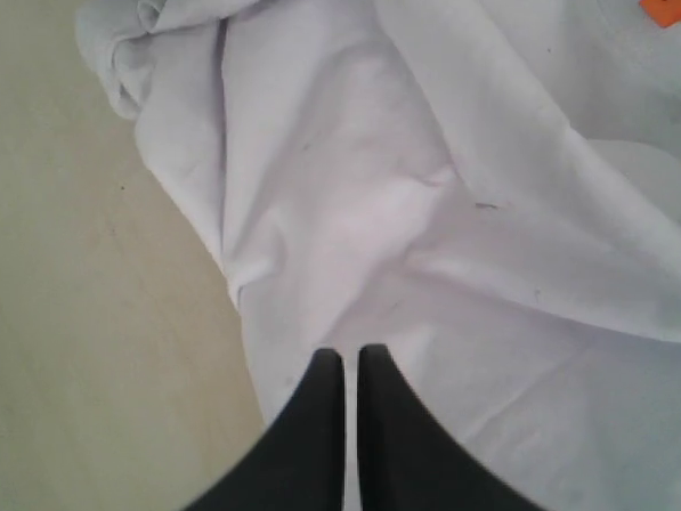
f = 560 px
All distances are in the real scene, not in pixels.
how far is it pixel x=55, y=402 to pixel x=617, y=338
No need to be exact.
~26 centimetres
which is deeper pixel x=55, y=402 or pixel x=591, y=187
pixel x=55, y=402
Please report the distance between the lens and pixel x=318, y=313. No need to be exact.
~25 centimetres
